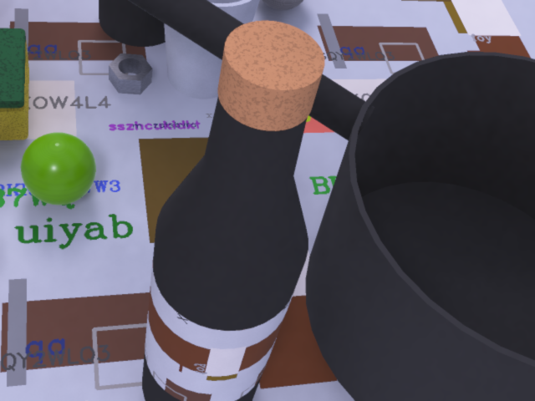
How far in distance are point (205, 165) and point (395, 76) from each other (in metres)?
0.180

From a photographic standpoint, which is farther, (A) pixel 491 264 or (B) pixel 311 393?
(A) pixel 491 264

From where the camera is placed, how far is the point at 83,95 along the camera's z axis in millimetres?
513

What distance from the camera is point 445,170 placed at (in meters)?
0.504

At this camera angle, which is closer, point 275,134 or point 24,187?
point 275,134

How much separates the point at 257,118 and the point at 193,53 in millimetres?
282

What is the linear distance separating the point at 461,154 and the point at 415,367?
0.186m

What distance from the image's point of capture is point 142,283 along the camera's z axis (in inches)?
17.02

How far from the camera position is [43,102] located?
0.503 meters

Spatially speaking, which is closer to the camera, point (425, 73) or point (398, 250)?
point (425, 73)

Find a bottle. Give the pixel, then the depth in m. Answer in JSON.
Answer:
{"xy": [234, 225], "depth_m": 0.259}

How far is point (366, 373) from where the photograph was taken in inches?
15.21

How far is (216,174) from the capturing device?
0.818ft

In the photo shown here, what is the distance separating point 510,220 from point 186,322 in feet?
0.939

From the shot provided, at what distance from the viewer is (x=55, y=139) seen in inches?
16.97

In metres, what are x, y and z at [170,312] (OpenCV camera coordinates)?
(-0.039, 0.045, 0.300)

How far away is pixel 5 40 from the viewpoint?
48.2 cm

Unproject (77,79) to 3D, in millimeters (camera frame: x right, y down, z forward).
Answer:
(-131, -83, 521)
